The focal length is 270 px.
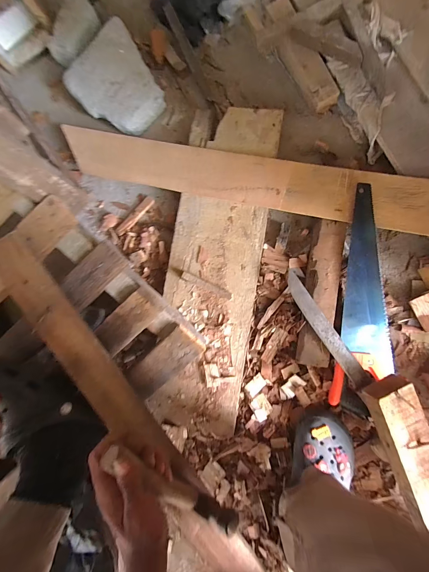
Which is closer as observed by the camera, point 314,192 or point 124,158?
point 314,192

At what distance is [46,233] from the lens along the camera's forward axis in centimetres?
44.8

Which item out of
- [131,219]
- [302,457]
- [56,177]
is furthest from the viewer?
[131,219]

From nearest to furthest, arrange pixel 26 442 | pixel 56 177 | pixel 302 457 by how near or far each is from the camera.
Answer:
1. pixel 26 442
2. pixel 56 177
3. pixel 302 457

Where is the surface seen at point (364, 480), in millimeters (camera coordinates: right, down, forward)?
(281, 363, 499)

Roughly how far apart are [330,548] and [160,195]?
618 mm

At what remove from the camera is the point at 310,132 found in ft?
1.835

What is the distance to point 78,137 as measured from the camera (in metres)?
0.588

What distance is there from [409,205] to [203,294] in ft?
1.349

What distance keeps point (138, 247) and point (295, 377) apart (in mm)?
428

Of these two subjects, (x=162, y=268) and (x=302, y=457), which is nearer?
(x=302, y=457)

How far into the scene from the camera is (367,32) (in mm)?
491

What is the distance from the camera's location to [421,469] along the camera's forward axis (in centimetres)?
41.3

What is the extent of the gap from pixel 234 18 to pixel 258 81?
0.142 metres

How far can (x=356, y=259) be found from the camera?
49.5 centimetres

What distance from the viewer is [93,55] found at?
0.578 meters

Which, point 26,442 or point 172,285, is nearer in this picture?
point 26,442

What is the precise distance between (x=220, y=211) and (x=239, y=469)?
52.4cm

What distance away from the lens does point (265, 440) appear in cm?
52.6

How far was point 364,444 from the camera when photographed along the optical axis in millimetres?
510

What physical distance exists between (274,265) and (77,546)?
0.632m

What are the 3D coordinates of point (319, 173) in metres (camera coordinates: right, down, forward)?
(0.203, -0.218, 0.518)

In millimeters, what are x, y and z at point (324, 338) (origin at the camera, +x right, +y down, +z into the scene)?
(200, 95, 484)
